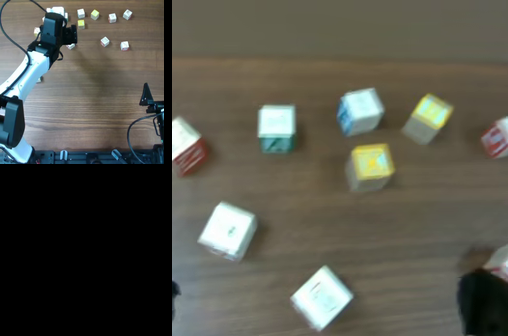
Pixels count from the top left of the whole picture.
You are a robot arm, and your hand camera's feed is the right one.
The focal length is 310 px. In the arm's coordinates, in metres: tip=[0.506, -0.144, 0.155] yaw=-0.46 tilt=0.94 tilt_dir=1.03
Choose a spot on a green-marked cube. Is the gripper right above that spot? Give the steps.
Green-marked cube: pixel (275, 127)
Where the gripper would land: (297, 316)
Error right in the image ~ -0.026 m
Error up in the image ~ 0.149 m
Image right, in the arm's axes = (cos(yaw), sin(yaw)) = (cos(-0.46), sin(-0.46)) = (0.896, -0.444)
Image up, in the arm's axes = (-sin(yaw), cos(yaw)) = (0.444, 0.896)
Move = error right * image right + error up * image up = -0.026 * (0.896, -0.444) + 0.149 * (0.444, 0.896) = (0.043, 0.145) m
Target = tip + move = (0.506, -0.144) + (0.043, 0.145) = (0.549, 0.001) m
Distance to move = sqrt(0.043**2 + 0.145**2) = 0.151 m
Lined up (within 0.02 m)? 0.151 >= 0.02, so no
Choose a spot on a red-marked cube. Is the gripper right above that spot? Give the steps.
Red-marked cube: pixel (178, 147)
Where the gripper would land: (297, 316)
Error right in the image ~ -0.104 m
Error up in the image ~ 0.124 m
Image right, in the arm's axes = (cos(yaw), sin(yaw)) = (cos(-0.46), sin(-0.46)) = (0.896, -0.444)
Image up, in the arm's axes = (-sin(yaw), cos(yaw)) = (0.444, 0.896)
Move = error right * image right + error up * image up = -0.104 * (0.896, -0.444) + 0.124 * (0.444, 0.896) = (-0.038, 0.157) m
Target = tip + move = (0.506, -0.144) + (-0.038, 0.157) = (0.468, 0.013) m
Distance to move = sqrt((-0.038)**2 + 0.157**2) = 0.162 m
Lined up (within 0.02 m)? 0.162 >= 0.02, so no
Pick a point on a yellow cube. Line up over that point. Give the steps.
Yellow cube: pixel (370, 165)
Where the gripper would land: (297, 316)
Error right in the image ~ 0.057 m
Error up in the image ~ 0.117 m
Image right, in the arm's axes = (cos(yaw), sin(yaw)) = (cos(-0.46), sin(-0.46)) = (0.896, -0.444)
Image up, in the arm's axes = (-sin(yaw), cos(yaw)) = (0.444, 0.896)
Move = error right * image right + error up * image up = 0.057 * (0.896, -0.444) + 0.117 * (0.444, 0.896) = (0.103, 0.080) m
Target = tip + move = (0.506, -0.144) + (0.103, 0.080) = (0.609, -0.064) m
Distance to move = sqrt(0.103**2 + 0.080**2) = 0.130 m
Lined up already (within 0.02 m)? 0.130 >= 0.02, so no
